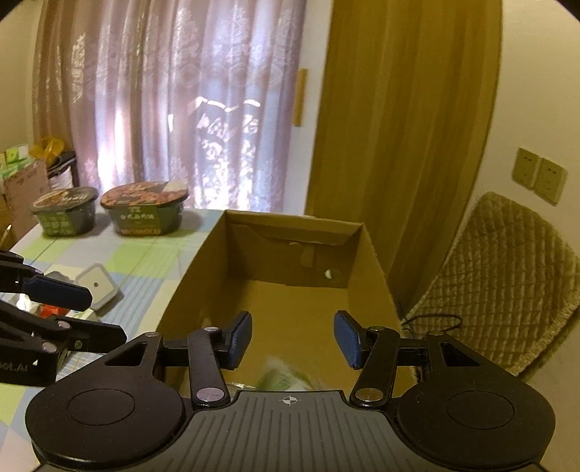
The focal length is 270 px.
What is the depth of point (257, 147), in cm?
138.7
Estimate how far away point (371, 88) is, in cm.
52.3
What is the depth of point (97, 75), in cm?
100.4
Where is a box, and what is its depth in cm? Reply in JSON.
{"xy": [293, 271], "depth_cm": 43.9}
